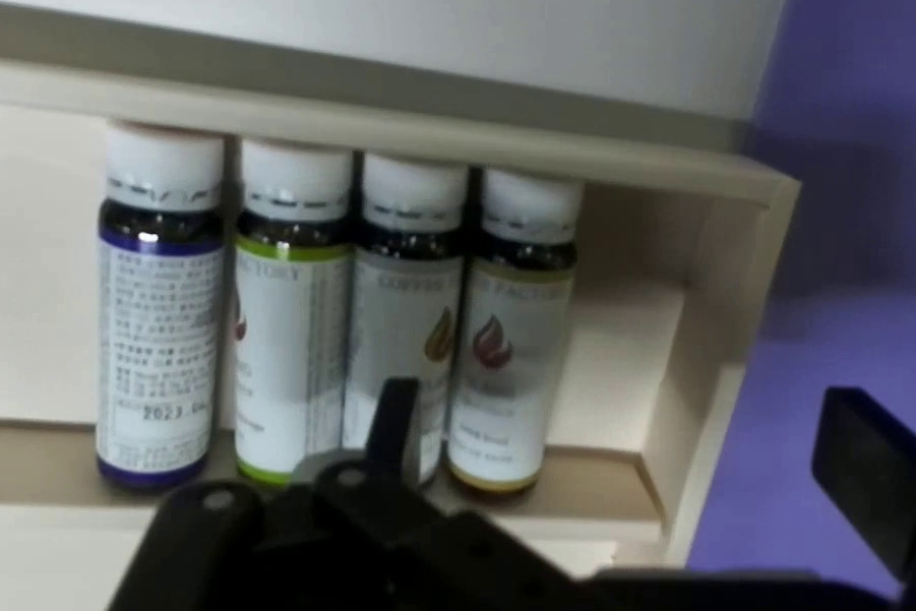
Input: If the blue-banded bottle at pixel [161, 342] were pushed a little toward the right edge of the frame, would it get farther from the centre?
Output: no
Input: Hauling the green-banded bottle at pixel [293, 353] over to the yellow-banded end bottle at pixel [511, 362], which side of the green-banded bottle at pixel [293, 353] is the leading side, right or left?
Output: right
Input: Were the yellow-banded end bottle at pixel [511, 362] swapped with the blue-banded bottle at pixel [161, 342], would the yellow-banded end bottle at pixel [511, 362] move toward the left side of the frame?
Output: yes
